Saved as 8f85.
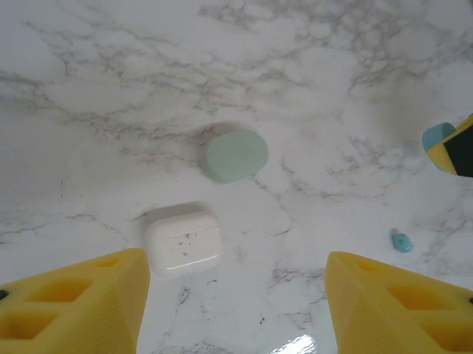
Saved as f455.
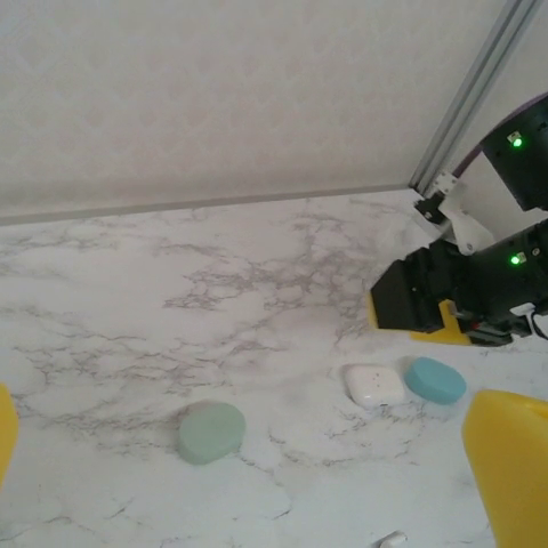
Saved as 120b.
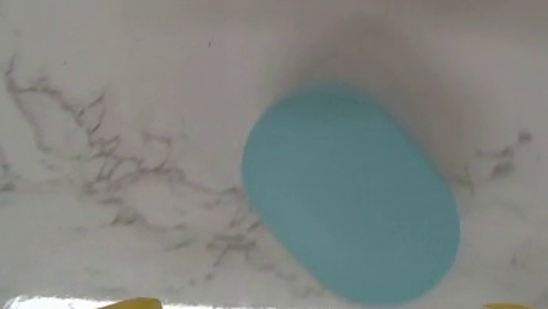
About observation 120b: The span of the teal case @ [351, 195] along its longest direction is 6 cm.
